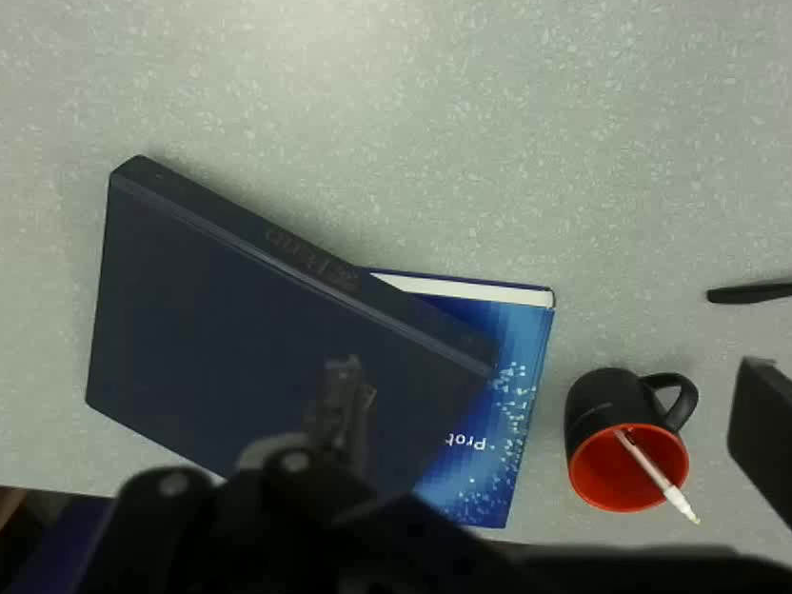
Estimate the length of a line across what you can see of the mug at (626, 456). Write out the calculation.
Actual span ≈ 10.9 cm
Endpoints: (622, 511), (634, 374)
Apparent span = √((634 − 622)² + (511 − 374)²) = 138 px
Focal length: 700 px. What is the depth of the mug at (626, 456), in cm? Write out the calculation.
Depth = focal length × actual span ÷ apparent span = 700 × 10.9 ÷ 138 = 55.3 cm
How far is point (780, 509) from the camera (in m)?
0.141
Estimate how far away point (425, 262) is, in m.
0.552
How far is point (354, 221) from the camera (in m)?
0.539
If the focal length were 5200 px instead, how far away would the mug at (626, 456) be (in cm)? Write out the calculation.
Depth = focal length × actual span ÷ apparent span = 5200 × 10.9 ÷ 138 = 410.7 cm
